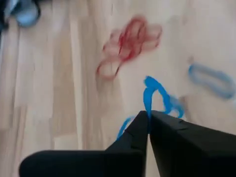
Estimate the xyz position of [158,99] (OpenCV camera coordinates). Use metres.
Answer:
(0.066, 0.017, 0.256)

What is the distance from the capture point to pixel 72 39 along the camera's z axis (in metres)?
0.351

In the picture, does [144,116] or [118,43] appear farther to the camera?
[118,43]

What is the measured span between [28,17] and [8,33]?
0.072 meters

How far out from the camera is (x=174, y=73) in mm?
263

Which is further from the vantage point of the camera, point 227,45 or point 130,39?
point 130,39

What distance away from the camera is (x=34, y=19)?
400mm

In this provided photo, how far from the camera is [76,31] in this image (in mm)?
355

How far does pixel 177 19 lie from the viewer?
29.6 cm

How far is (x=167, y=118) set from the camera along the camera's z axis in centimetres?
8.7

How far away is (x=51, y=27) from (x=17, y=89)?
15.7cm

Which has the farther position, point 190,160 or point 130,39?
point 130,39

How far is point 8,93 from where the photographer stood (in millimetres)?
348

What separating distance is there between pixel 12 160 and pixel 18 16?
0.308 metres

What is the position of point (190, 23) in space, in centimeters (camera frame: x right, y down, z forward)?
(13.6, -12.0, 28.5)

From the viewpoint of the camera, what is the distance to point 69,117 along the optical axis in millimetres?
290

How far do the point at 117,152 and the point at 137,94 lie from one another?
9.29 inches
